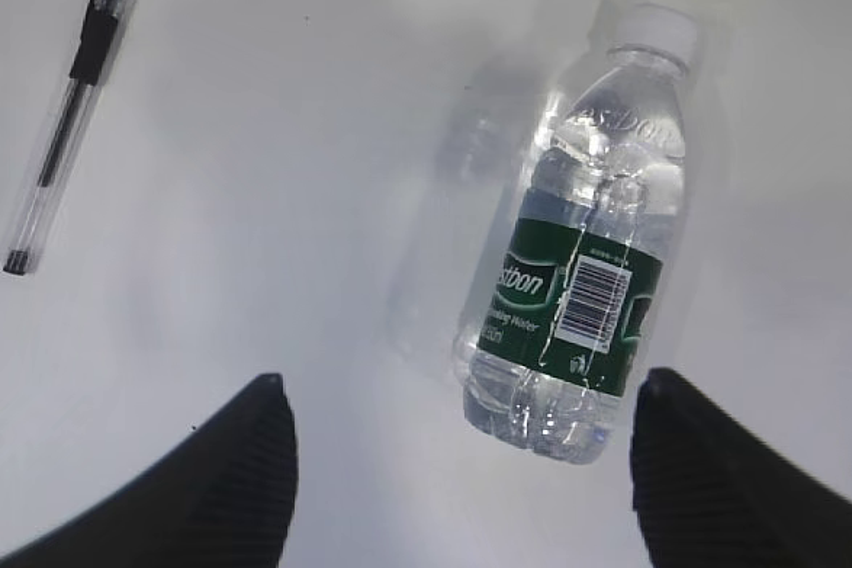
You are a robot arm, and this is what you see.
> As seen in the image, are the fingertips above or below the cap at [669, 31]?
Below
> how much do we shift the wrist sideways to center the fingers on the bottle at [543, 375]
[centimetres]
Right 3.2 centimetres
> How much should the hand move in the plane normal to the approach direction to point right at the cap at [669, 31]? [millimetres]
Right 85 millimetres, then up 33 millimetres
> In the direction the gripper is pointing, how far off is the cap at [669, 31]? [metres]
0.184 metres
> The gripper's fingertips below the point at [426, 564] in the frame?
No
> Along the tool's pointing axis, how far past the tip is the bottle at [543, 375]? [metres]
0.111 metres
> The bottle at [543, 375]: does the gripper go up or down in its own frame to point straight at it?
Down
